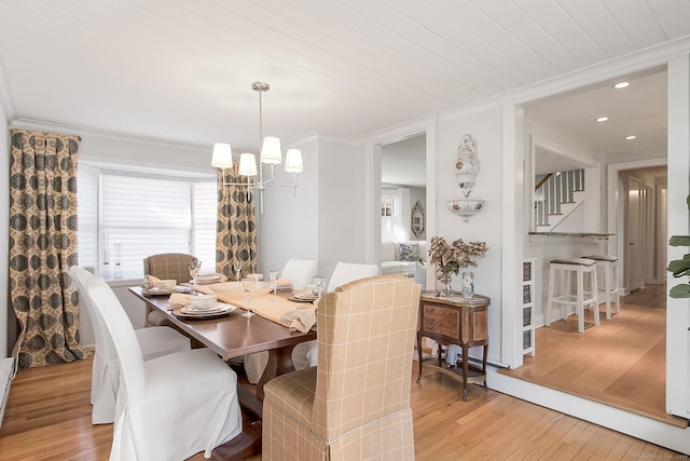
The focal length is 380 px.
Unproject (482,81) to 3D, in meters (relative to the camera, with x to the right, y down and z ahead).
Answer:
(0.98, -1.07, 2.70)

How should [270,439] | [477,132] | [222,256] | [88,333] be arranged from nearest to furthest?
1. [270,439]
2. [477,132]
3. [88,333]
4. [222,256]

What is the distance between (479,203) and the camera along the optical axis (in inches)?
122

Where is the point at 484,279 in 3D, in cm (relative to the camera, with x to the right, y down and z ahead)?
(116, 40, 313)

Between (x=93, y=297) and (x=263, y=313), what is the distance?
83 cm

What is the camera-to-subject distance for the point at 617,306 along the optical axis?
15.8 feet

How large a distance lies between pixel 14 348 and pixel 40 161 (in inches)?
66.0

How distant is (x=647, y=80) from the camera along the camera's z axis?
2.96m

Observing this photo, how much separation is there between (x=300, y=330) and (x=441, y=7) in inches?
66.6

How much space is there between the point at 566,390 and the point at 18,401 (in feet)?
12.6

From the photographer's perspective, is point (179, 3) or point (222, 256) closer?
point (179, 3)

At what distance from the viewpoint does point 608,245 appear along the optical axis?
556cm

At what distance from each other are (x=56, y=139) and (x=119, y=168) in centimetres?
73

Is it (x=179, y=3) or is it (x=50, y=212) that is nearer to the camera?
(x=179, y=3)

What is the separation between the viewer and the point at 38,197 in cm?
354

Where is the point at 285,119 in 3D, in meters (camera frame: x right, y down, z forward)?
(-0.56, -1.05, 3.55)

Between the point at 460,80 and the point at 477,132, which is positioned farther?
the point at 477,132

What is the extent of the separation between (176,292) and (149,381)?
1044 millimetres

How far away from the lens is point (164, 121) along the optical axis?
3568 millimetres

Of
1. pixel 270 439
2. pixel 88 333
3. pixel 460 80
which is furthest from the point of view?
pixel 88 333

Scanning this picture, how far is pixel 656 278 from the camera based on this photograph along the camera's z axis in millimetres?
7508

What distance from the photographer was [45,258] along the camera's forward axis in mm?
3543

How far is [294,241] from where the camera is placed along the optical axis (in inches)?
175
